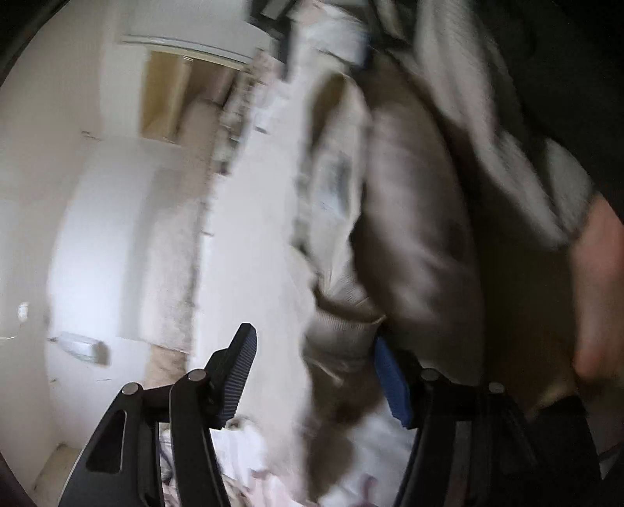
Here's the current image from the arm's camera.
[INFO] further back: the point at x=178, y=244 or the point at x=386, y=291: point at x=178, y=244
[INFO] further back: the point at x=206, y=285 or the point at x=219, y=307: point at x=206, y=285
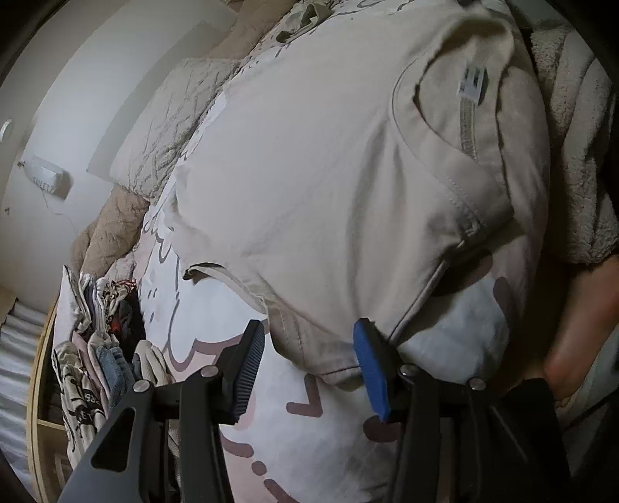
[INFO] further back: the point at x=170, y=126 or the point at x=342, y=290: point at x=170, y=126
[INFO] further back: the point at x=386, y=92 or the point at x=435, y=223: point at x=386, y=92
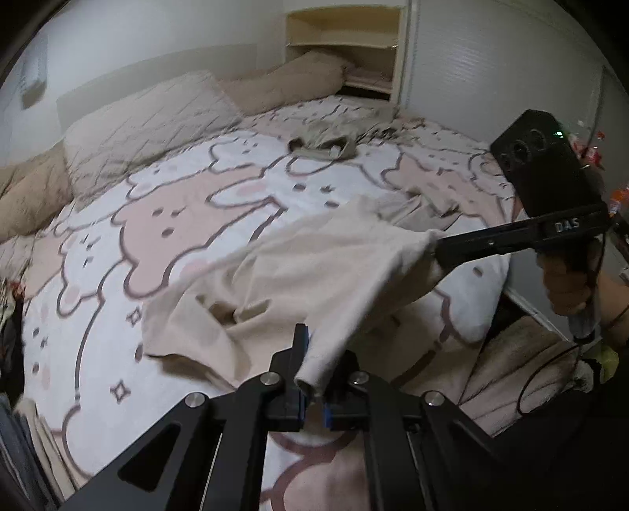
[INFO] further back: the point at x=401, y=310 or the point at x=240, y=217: point at x=240, y=217
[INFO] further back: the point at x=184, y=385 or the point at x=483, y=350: point at x=483, y=350
